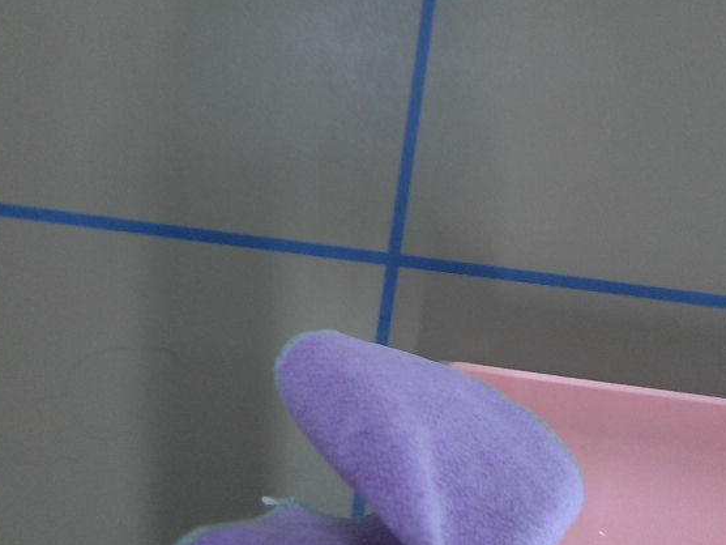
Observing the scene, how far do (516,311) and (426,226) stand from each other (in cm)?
9.7

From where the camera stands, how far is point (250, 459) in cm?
46.0

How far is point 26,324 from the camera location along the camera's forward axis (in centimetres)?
45.9

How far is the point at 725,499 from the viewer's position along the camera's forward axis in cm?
46.3

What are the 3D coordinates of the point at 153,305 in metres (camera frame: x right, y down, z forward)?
(-0.159, 0.025, 0.463)

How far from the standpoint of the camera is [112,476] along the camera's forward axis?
0.456 meters

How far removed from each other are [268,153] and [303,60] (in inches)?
3.09

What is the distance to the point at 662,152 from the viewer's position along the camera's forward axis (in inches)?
18.74

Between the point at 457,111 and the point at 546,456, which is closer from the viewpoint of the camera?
the point at 546,456

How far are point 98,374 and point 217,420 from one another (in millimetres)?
95

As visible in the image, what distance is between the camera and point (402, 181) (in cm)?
47.1

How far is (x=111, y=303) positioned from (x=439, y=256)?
252mm

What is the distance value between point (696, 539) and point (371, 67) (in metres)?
0.445

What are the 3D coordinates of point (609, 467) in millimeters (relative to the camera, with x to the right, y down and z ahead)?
(190, 150, 462)

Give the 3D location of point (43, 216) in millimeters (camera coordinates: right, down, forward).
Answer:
(-242, -43, 463)

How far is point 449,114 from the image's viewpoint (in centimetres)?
47.4

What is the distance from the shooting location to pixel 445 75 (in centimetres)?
47.5

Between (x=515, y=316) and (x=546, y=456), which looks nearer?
(x=546, y=456)

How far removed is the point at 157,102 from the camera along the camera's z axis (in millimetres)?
469

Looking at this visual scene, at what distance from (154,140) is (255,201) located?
0.296ft

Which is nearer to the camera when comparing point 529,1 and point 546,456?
point 546,456
